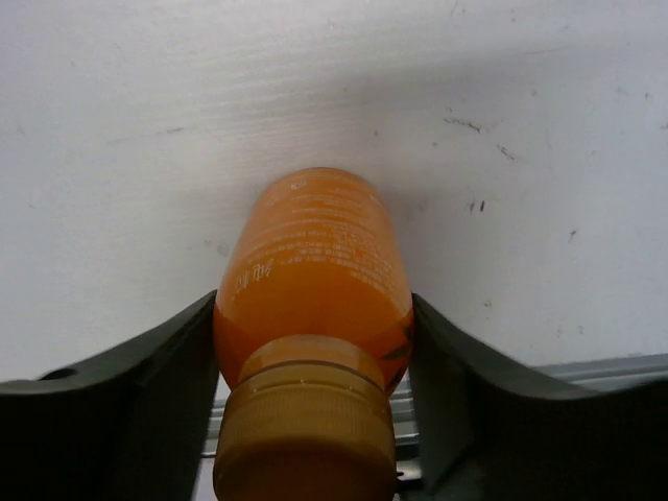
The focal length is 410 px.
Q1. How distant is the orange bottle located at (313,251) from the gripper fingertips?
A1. about 40 mm

